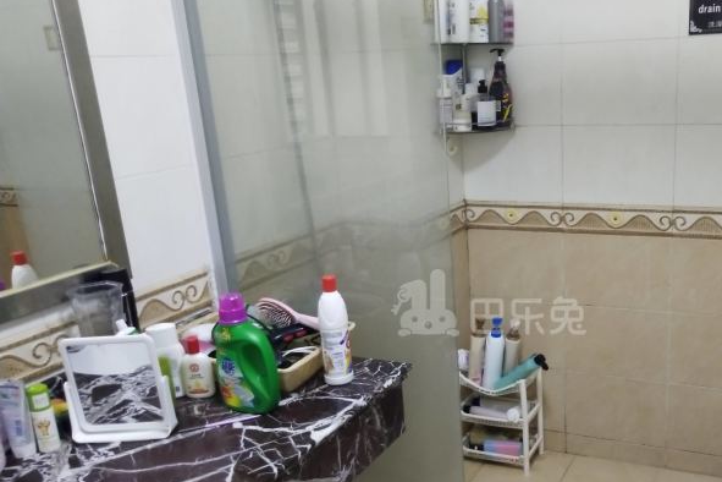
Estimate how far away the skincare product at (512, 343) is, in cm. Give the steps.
Edges: (513, 320), (511, 370)
Physical size ≈ 16.9 cm
Size in the image = √((513 − 511)² + (370 − 320)²) = 50 px
Focal length ≈ 850 px
Depth = focal length × physical size ÷ size in the image = 850 × 16.9 ÷ 50 = 287.3 cm
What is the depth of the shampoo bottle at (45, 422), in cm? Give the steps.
Edges: (35, 382), (51, 453)
Physical size ≈ 13.5 cm
Size in the image = √((51 − 35)² + (453 − 382)²) = 73 px
Depth = focal length × physical size ÷ size in the image = 850 × 13.5 ÷ 73 = 157.2 cm
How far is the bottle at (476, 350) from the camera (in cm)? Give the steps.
Edges: (479, 318), (474, 382)
Physical size ≈ 21.9 cm
Size in the image = √((479 − 474)² + (382 − 318)²) = 64 px
Depth = focal length × physical size ÷ size in the image = 850 × 21.9 ÷ 64 = 290.9 cm
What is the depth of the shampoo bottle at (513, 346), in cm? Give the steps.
Edges: (513, 320), (511, 370)
Physical size ≈ 16.9 cm
Size in the image = √((513 − 511)² + (370 − 320)²) = 50 px
Depth = focal length × physical size ÷ size in the image = 850 × 16.9 ÷ 50 = 287.3 cm
